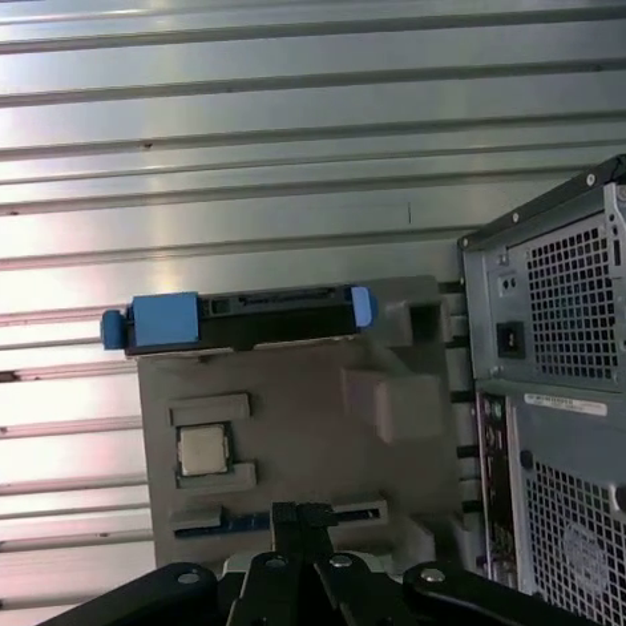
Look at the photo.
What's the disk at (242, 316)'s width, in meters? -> 0.024 meters
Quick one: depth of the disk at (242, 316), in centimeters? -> 22.4 centimeters
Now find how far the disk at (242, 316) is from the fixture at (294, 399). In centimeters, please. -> 16.0 centimeters
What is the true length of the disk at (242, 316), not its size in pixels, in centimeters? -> 11.1 centimeters
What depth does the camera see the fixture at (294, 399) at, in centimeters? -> 37.0 centimeters
